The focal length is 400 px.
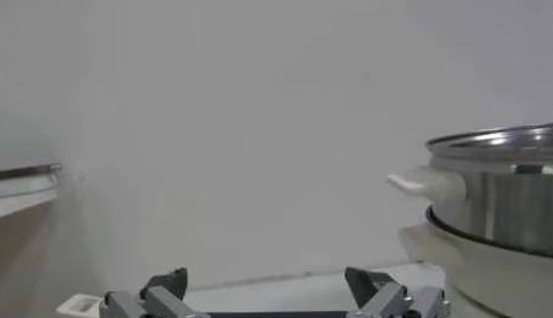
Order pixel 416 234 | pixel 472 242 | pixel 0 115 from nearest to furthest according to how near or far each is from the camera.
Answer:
pixel 472 242, pixel 416 234, pixel 0 115

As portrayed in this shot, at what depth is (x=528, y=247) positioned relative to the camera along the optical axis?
0.911 ft

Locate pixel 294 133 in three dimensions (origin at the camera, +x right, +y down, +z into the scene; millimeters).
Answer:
(29, -42, 664)

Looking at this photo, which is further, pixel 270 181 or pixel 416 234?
pixel 270 181

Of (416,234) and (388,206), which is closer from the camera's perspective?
(416,234)

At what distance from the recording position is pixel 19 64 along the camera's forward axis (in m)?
0.625

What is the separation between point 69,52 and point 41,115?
0.372 ft

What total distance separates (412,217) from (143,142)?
0.474 m

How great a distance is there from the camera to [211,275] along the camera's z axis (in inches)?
26.55

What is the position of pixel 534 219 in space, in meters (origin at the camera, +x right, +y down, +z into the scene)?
(0.171, 0.041, 0.272)

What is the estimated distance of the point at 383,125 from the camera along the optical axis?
67.3 cm

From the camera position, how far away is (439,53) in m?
0.669

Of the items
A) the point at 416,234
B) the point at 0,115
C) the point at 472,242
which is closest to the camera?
the point at 472,242

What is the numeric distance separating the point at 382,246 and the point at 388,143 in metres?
0.177

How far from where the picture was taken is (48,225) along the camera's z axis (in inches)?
25.47

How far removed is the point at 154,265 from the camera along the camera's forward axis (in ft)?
2.185

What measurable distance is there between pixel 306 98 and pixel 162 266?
0.378m

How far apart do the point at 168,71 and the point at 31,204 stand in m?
0.293

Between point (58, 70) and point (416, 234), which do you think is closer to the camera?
point (416, 234)

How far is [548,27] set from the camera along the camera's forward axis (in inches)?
26.64

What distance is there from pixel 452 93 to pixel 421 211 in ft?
0.662

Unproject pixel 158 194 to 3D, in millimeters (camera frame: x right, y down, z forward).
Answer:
(-201, 60, 656)

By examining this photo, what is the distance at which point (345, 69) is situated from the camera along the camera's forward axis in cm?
66.0
